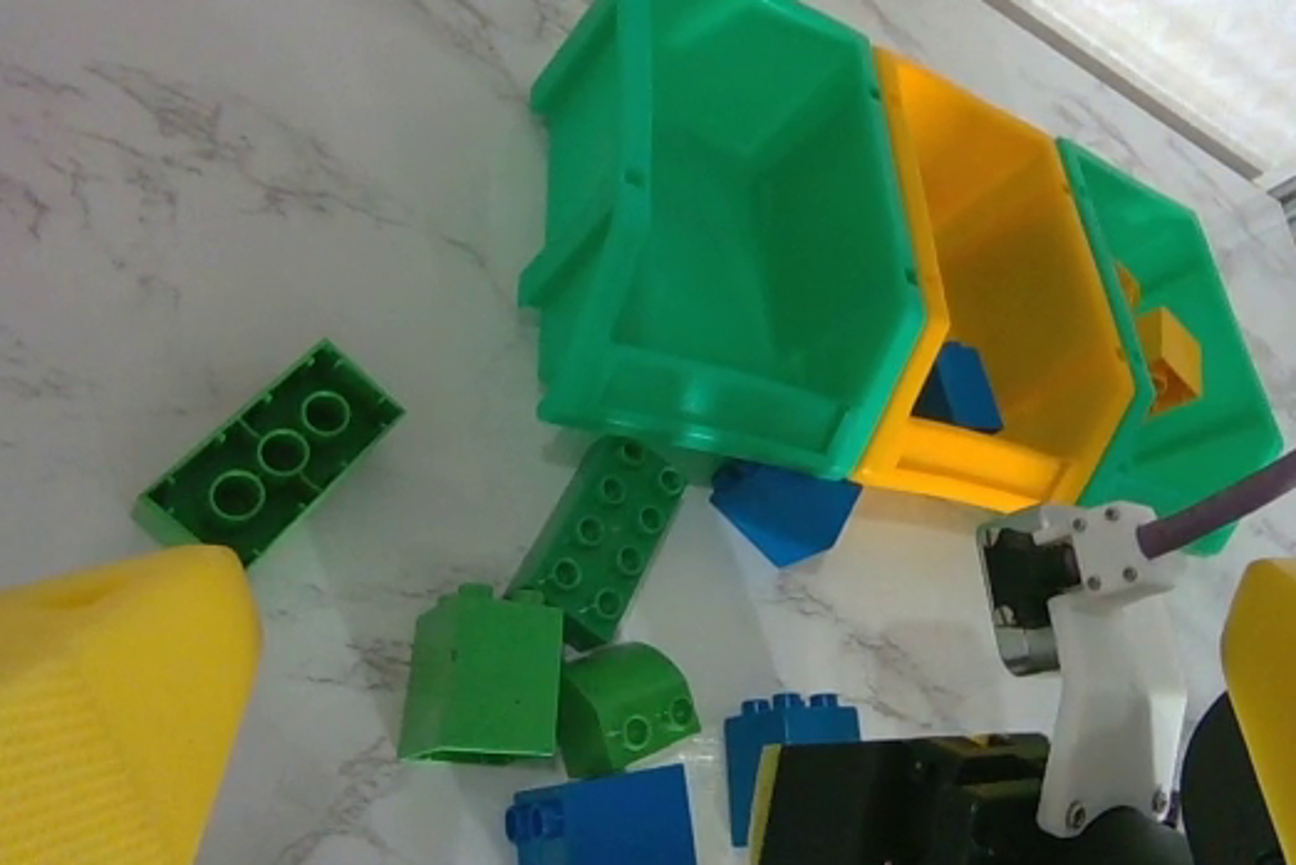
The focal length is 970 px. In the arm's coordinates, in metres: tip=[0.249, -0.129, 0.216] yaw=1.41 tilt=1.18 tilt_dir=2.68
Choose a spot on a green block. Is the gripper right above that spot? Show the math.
Green block: pixel (484, 675)
Spot straight below the gripper: (245, 781)
Error right in the picture ≈ 0.045 m
Error up in the picture ≈ 0.027 m
Picture right, in the arm's axes = (cos(yaw), sin(yaw)) = (cos(1.41), sin(1.41)) = (0.160, 0.987)
Picture up, in the arm's axes = (-sin(yaw), cos(yaw)) = (-0.987, 0.160)
Move = error right × picture right + error up × picture up = 0.045 × (0.160, 0.987) + 0.027 × (-0.987, 0.160) = (-0.019, 0.049) m
Goal = tip + move = (0.249, -0.129) + (-0.019, 0.049) = (0.230, -0.080) m
Distance to move = √((-0.019)² + 0.049²) = 0.053 m
Lined up (within 0.02 m)? 0.053 ≥ 0.02, so no
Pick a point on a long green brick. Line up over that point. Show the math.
Long green brick: pixel (598, 539)
Spot straight below the gripper: (245, 781)
Error right in the picture ≈ 0.078 m
Error up in the picture ≈ 0.072 m
Picture right, in the arm's axes = (cos(yaw), sin(yaw)) = (cos(1.41), sin(1.41)) = (0.160, 0.987)
Picture up, in the arm's axes = (-sin(yaw), cos(yaw)) = (-0.987, 0.160)
Move = error right × picture right + error up × picture up = 0.078 × (0.160, 0.987) + 0.072 × (-0.987, 0.160) = (-0.059, 0.089) m
Goal = tip + move = (0.249, -0.129) + (-0.059, 0.089) = (0.190, -0.040) m
Distance to move = √((-0.059)² + 0.089²) = 0.107 m
Lined up before the move (within 0.02 m)? 0.107 ≥ 0.02, so no
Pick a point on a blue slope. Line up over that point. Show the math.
Blue slope: pixel (784, 511)
Spot straight below the gripper: (245, 781)
Error right in the picture ≈ 0.148 m
Error up in the picture ≈ 0.096 m
Picture right, in the arm's axes = (cos(yaw), sin(yaw)) = (cos(1.41), sin(1.41)) = (0.160, 0.987)
Picture up, in the arm's axes = (-sin(yaw), cos(yaw)) = (-0.987, 0.160)
Move = error right × picture right + error up × picture up = 0.148 × (0.160, 0.987) + 0.096 × (-0.987, 0.160) = (-0.071, 0.161) m
Goal = tip + move = (0.249, -0.129) + (-0.071, 0.161) = (0.178, 0.032) m
Distance to move = √((-0.071)² + 0.161²) = 0.176 m
Lined up before the move (within 0.02 m)? 0.176 ≥ 0.02, so no
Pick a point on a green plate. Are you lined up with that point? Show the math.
Green plate: pixel (271, 474)
Spot straight below the gripper: (245, 781)
Error right in the picture ≈ -0.017 m, after correcting for the viewing angle (in raw pixels, the point is right of the landing spot)
Error up in the picture ≈ 0.070 m
Picture right, in the arm's axes = (cos(yaw), sin(yaw)) = (cos(1.41), sin(1.41)) = (0.160, 0.987)
Picture up, in the arm's axes = (-sin(yaw), cos(yaw)) = (-0.987, 0.160)
Move = error right × picture right + error up × picture up = -0.017 × (0.160, 0.987) + 0.070 × (-0.987, 0.160) = (-0.072, -0.006) m
Goal = tip + move = (0.249, -0.129) + (-0.072, -0.006) = (0.177, -0.135) m
Distance to move = √((-0.072)² + (-0.006)²) = 0.072 m
Lined up (within 0.02 m)? 0.072 ≥ 0.02, so no
